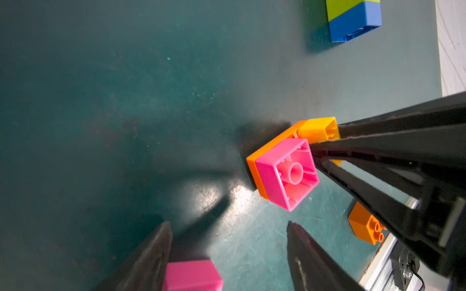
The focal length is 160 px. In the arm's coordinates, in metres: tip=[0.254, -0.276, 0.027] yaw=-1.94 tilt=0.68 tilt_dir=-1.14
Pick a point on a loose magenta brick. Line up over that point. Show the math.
Loose magenta brick: at (193, 275)
Spot straight below the gripper: (220, 222)
Offset right in the image: about -0.021 m
Offset up in the image: about -0.018 m
Image right, in the arm's axes = (cos(yaw), sin(yaw)) = (cos(-1.94), sin(-1.94)) = (-0.361, -0.933)
Image up, in the arm's axes = (-sin(yaw), cos(yaw)) = (0.933, -0.361)
Move = offset right * image right + offset up * image up = -0.021 * (-0.361, -0.933) + (-0.018) * (0.933, -0.361) = (-0.009, 0.026) m
Target = tip + move = (0.254, -0.276) + (-0.009, 0.026) = (0.245, -0.250) m
Length of the move = sqrt((-0.009)^2 + 0.026^2) = 0.028 m
Lined up before moving (within 0.02 m)? 0.028 >= 0.02, so no
